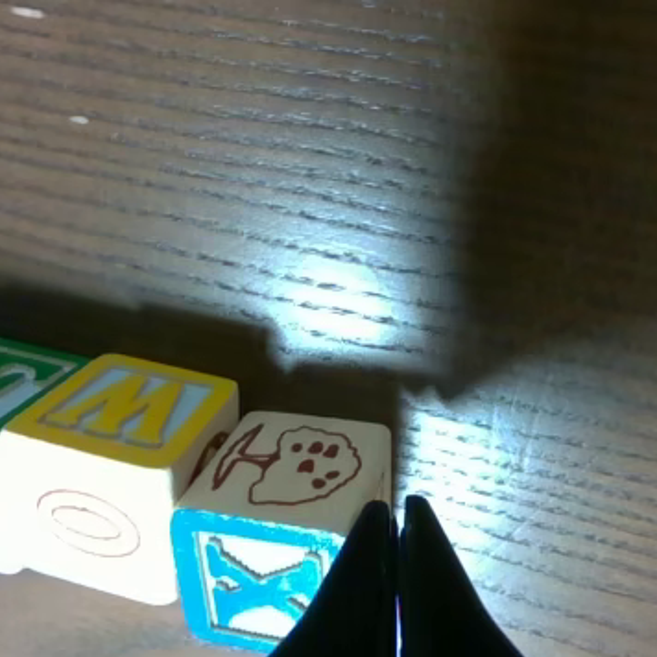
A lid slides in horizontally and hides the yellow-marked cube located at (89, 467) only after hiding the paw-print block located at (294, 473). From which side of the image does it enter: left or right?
right

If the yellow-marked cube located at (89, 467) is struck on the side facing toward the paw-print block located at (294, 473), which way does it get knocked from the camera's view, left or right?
left

